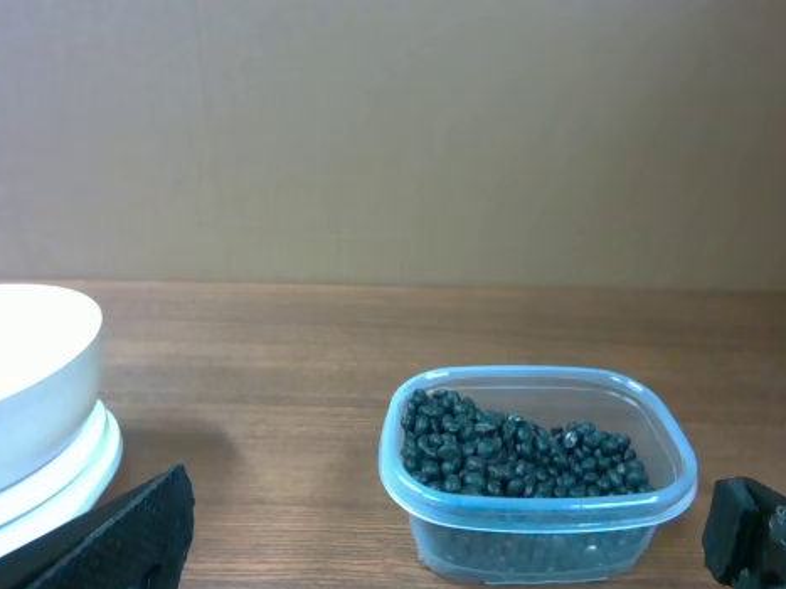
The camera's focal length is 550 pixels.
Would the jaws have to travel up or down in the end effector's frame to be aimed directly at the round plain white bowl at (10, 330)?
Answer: down
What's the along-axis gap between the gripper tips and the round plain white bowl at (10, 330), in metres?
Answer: 0.242
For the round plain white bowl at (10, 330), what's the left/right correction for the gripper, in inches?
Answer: left: 11.7
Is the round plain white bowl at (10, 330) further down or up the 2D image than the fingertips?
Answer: up
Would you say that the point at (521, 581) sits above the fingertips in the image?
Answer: no
